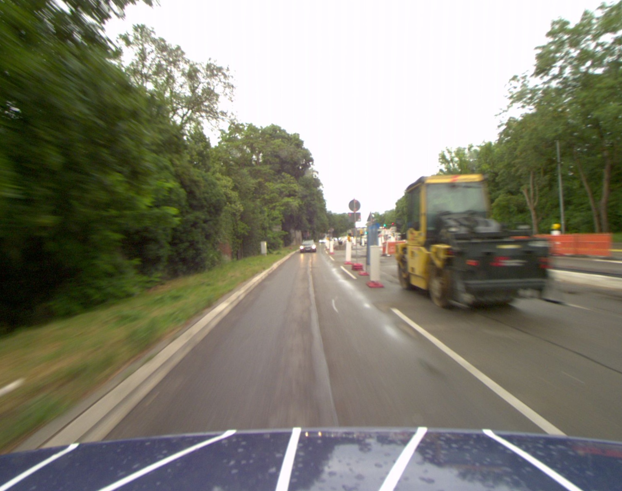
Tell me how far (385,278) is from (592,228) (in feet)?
99.9

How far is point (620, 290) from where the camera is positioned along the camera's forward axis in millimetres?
9989

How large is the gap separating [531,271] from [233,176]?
1257 inches

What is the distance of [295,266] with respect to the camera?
22.2 meters

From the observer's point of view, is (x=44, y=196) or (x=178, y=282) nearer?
(x=44, y=196)

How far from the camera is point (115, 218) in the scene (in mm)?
10342

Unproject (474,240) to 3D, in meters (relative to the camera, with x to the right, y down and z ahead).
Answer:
(3.05, -0.10, 7.15)

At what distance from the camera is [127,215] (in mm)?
10015

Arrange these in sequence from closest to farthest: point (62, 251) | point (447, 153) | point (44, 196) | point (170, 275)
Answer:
1. point (44, 196)
2. point (62, 251)
3. point (170, 275)
4. point (447, 153)

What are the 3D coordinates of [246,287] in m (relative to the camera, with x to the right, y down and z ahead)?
(-2.19, 1.38, 12.12)

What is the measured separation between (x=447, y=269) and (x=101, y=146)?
6993mm

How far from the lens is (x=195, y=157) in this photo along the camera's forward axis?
26.8 m

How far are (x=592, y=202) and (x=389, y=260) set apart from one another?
75.9 ft

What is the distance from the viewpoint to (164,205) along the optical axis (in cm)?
1244

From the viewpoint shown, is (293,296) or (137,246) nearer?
(293,296)

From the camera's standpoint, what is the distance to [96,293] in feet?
32.3

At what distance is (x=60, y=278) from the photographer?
10.5m

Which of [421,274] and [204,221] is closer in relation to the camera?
[421,274]

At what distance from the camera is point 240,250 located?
3157 cm

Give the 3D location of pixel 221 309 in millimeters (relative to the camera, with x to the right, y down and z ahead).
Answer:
(-2058, 1454, 8303)

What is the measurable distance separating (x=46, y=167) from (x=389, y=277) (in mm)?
12335

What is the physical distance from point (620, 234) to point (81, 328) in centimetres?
3641

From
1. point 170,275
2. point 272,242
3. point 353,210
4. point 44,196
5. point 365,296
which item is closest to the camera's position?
point 44,196
